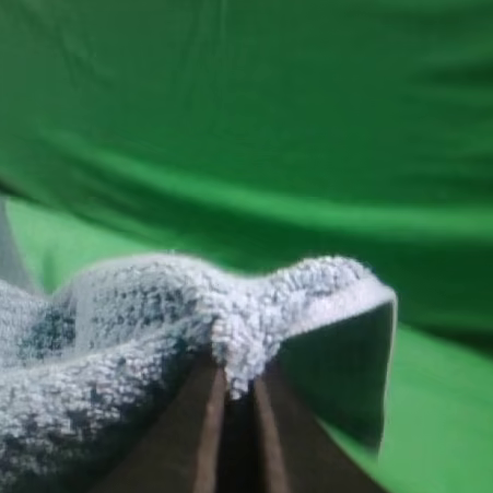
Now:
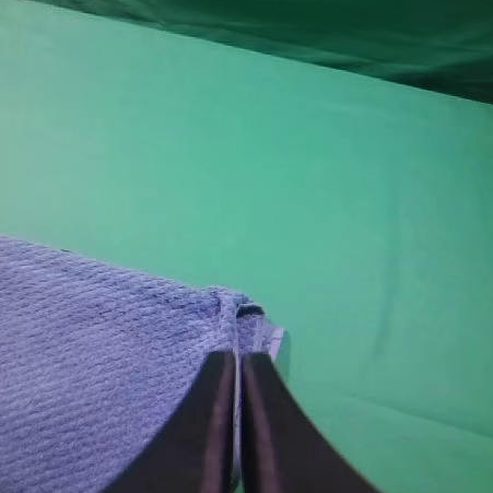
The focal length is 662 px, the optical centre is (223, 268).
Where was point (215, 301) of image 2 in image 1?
out of view
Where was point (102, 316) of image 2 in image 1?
out of view
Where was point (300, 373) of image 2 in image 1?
out of view
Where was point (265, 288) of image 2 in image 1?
out of view
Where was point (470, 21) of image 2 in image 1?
out of view
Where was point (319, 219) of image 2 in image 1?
out of view
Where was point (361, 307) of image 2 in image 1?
out of view
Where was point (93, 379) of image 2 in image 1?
out of view
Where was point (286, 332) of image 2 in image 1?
out of view
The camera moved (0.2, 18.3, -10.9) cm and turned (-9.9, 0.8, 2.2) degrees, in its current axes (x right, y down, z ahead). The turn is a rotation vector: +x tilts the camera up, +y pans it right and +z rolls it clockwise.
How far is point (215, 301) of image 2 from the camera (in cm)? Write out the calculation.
Same point in image 1: out of view, so can't triangulate
Depth ≈ 56.5 cm
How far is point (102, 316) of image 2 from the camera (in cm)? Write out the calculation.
Same point in image 1: out of view, so can't triangulate
Depth ≈ 56.2 cm
